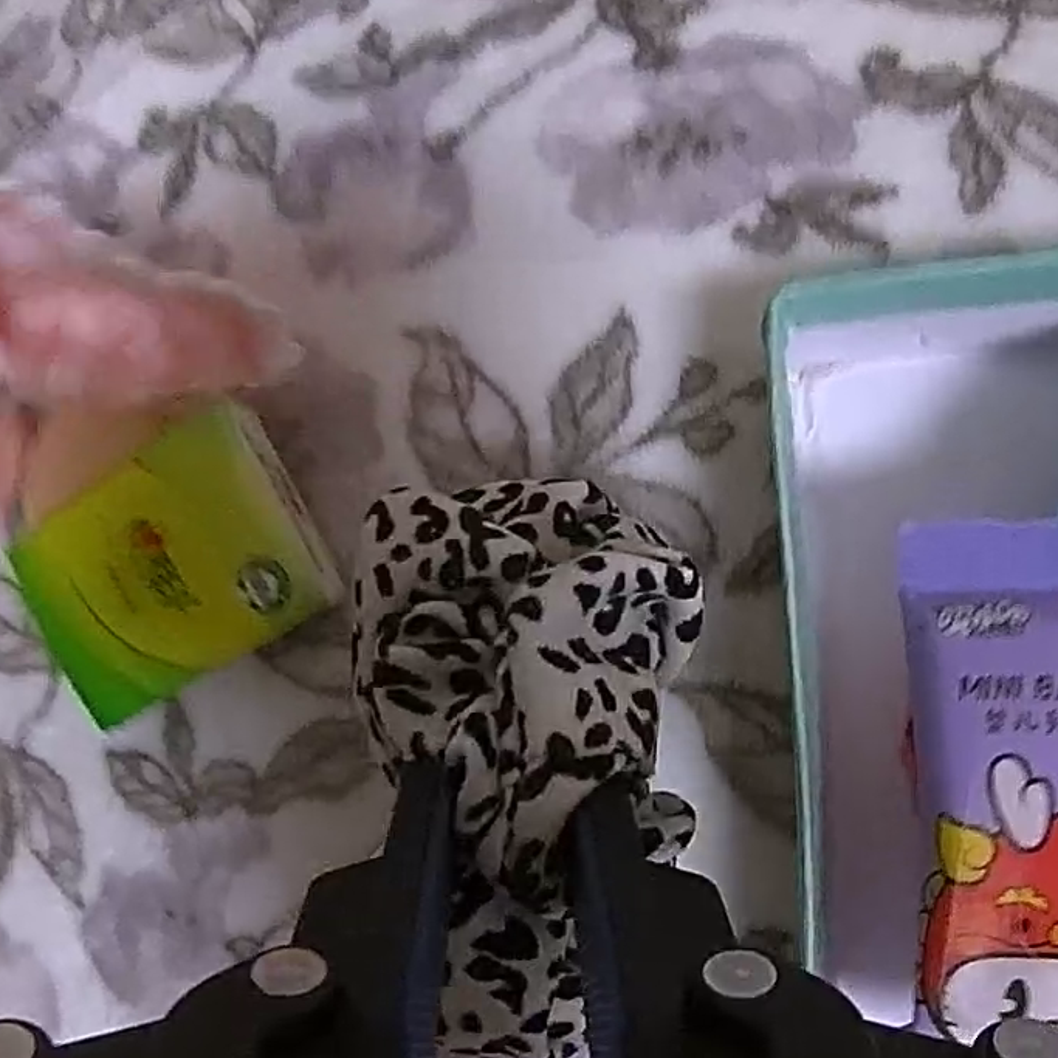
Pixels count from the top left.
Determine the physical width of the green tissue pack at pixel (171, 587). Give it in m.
roughly 0.05 metres
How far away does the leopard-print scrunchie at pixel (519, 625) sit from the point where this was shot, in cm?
roughly 12 centimetres
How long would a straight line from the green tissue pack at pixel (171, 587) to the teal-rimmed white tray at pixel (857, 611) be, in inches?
roughly 5 inches
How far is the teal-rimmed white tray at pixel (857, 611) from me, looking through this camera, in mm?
roughly 162 millimetres
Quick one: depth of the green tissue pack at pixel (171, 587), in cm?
roughly 19 centimetres
